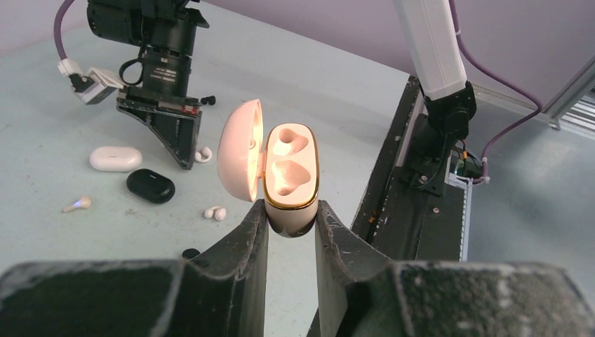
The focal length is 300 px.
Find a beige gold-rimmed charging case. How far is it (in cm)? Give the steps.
Location: (285, 165)
Edges: (220, 139), (317, 194)
Span in the image = √((317 - 220)² + (194 - 139)²) = 112 px
True span ≈ 4.4 cm
Depth = focal length · true span / span in the image = 300 · 4.4 / 112 = 11.8 cm
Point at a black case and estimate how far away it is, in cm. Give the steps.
Location: (149, 185)
Edges: (129, 175), (172, 196)
Span in the image = √((172 - 129)² + (196 - 175)²) = 48 px
True span ≈ 6.4 cm
Depth = focal length · true span / span in the image = 300 · 6.4 / 48 = 40.0 cm
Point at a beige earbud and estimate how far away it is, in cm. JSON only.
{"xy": [83, 203], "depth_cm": 37.9}
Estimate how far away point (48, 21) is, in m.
0.61
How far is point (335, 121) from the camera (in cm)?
56.9
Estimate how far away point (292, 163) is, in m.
0.13
